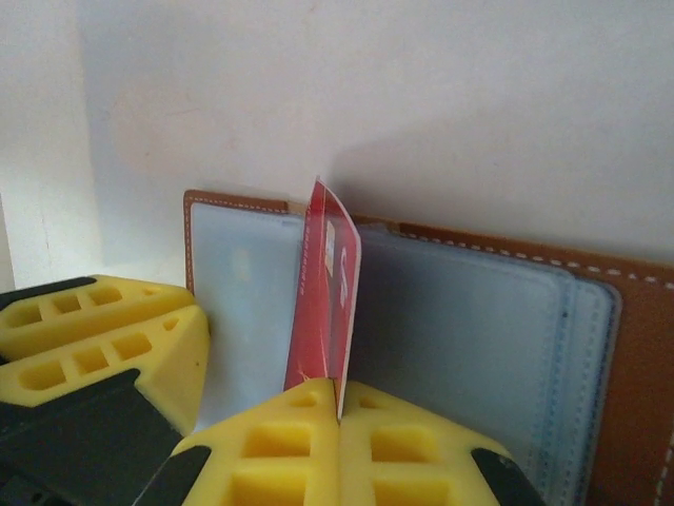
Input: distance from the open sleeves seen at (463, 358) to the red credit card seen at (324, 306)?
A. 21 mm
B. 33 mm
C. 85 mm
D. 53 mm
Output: B.
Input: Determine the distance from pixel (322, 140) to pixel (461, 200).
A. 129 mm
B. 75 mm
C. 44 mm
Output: C.
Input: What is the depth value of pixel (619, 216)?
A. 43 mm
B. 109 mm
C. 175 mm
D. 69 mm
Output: D.
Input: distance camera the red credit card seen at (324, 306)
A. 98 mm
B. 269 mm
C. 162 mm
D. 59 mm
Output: A.
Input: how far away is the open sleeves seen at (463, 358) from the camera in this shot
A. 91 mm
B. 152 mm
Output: A.
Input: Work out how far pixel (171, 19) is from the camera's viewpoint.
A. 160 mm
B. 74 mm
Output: A.
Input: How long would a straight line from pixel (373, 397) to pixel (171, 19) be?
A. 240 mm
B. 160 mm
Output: B.
